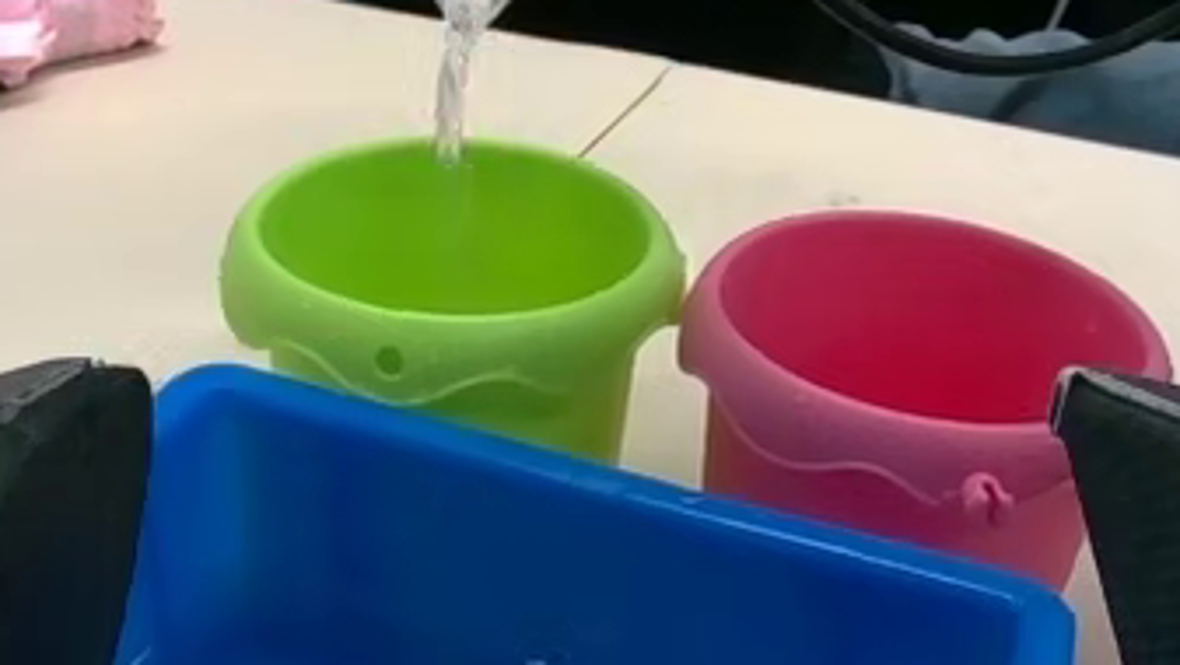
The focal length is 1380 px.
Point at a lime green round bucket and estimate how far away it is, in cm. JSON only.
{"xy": [456, 285], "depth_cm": 40.5}
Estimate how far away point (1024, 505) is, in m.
0.285
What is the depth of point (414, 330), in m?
0.314
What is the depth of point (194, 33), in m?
0.759
